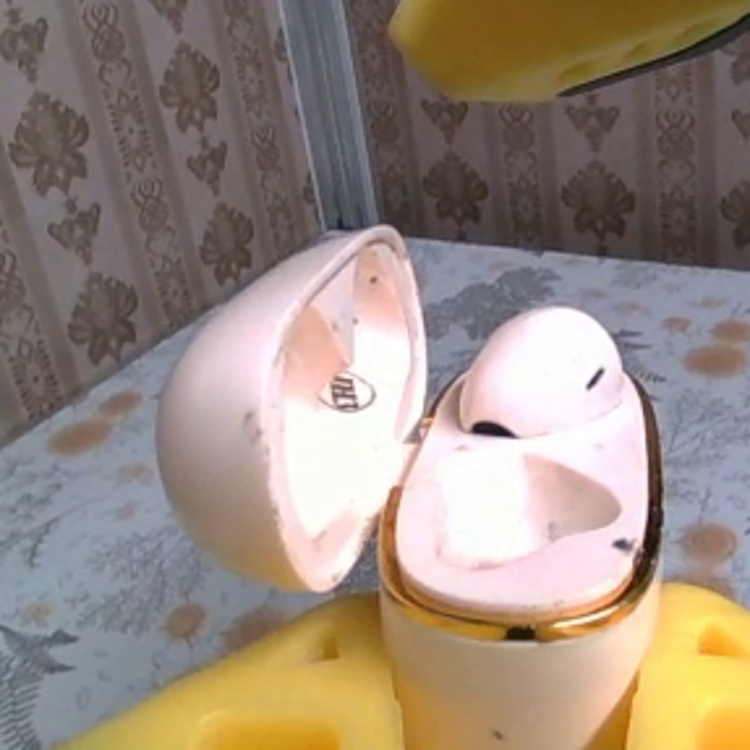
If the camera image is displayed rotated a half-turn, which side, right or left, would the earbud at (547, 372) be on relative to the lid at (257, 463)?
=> Left.
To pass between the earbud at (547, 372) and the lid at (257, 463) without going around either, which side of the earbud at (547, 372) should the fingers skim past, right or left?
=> Left.
